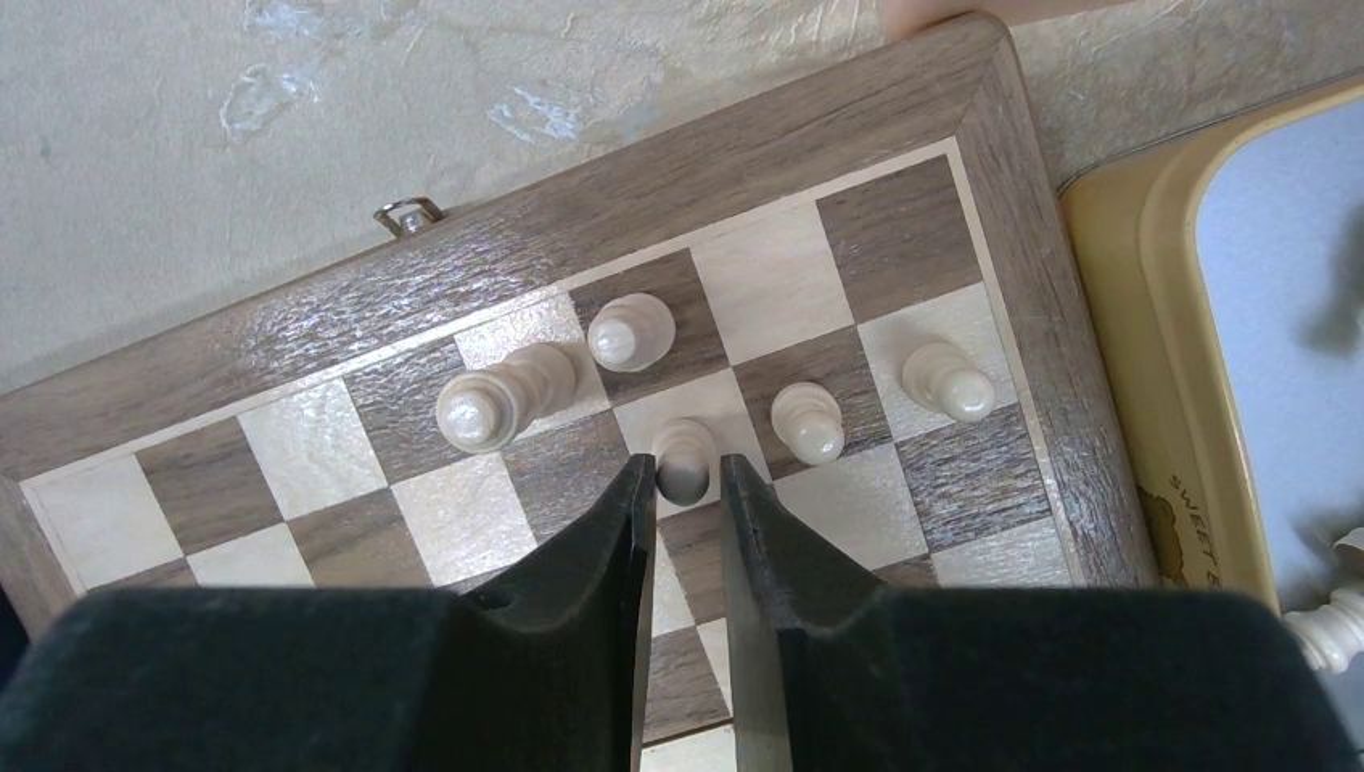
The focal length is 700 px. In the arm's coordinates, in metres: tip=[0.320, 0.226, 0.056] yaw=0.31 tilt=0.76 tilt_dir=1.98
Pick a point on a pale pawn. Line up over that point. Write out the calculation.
Pale pawn: pixel (682, 449)
Spot straight below the gripper: (687, 468)
Gap right in the picture ≈ -0.001 m
Gap up in the picture ≈ 0.003 m
Picture right, in the arm's axes = (cos(yaw), sin(yaw)) = (cos(0.31), sin(0.31)) = (0.952, 0.305)
Picture up, in the arm's axes = (-sin(yaw), cos(yaw)) = (-0.305, 0.952)
Move = gap right × picture right + gap up × picture up = -0.001 × (0.952, 0.305) + 0.003 × (-0.305, 0.952) = (-0.002, 0.003) m
New position = tip + move = (0.320, 0.226) + (-0.002, 0.003) = (0.318, 0.229) m
Distance to move = √((-0.002)² + 0.003²) = 0.004 m
Lined up to begin with (within 0.02 m)? 0.004 < 0.02, so yes
